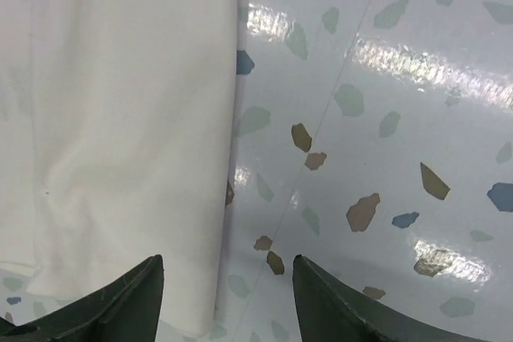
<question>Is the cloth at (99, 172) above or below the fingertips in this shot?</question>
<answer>Above</answer>
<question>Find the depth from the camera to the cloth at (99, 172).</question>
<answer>Roughly 21.5 cm</answer>
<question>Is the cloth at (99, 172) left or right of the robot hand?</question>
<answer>Left</answer>
